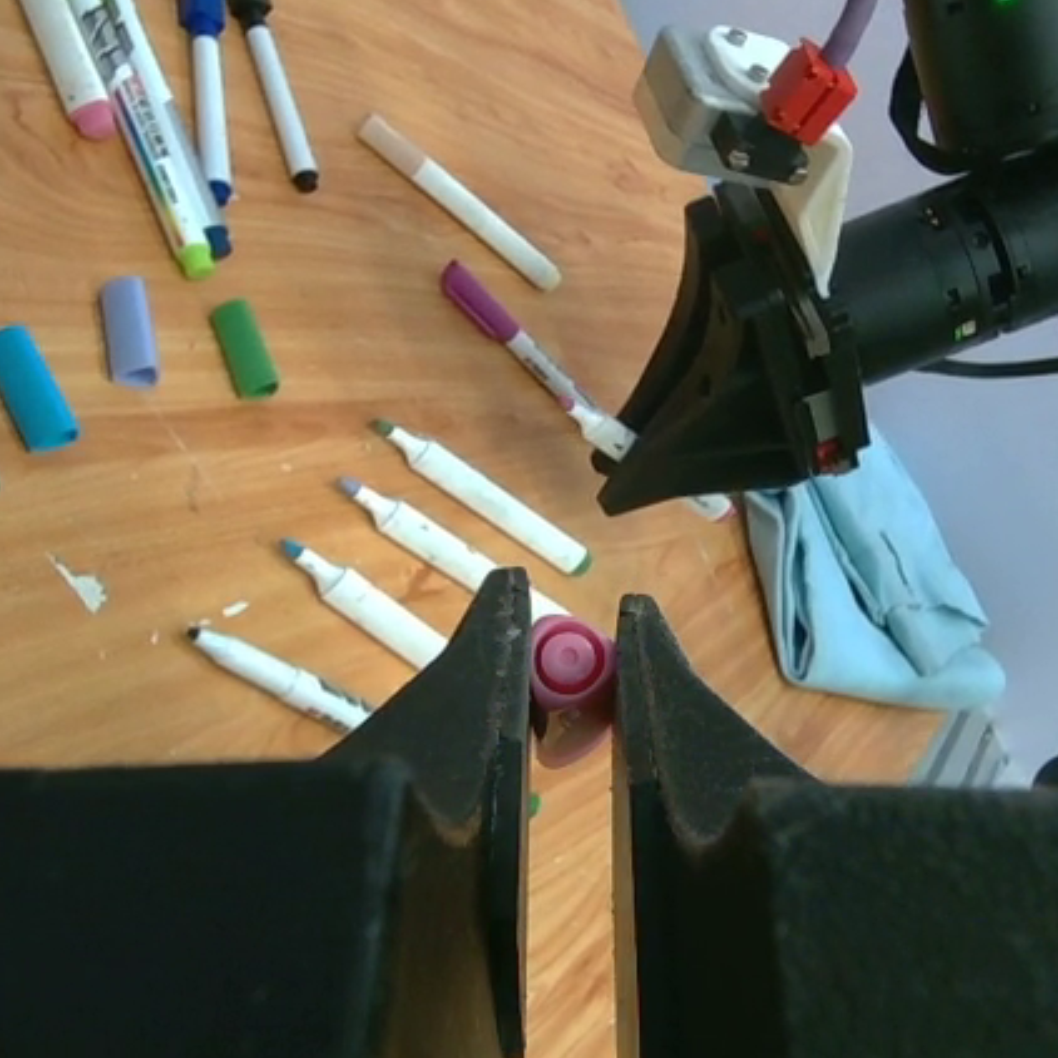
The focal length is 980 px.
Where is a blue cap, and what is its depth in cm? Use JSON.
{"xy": [201, 13], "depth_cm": 35.1}
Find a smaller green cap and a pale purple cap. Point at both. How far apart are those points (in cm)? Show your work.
Smaller green cap: pixel (234, 324), depth ≈ 30.4 cm
Pale purple cap: pixel (124, 299), depth ≈ 27.3 cm
Gap across the image ≈ 2.0 cm
Depth gap = 30.4 - 27.3 = 3.1 cm
Total distance = √(gap across the image² + depth gap²) = √(2.0² + 3.1²) = 3.7 cm
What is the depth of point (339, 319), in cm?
35.8
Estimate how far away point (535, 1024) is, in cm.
29.2
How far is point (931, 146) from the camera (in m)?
0.33
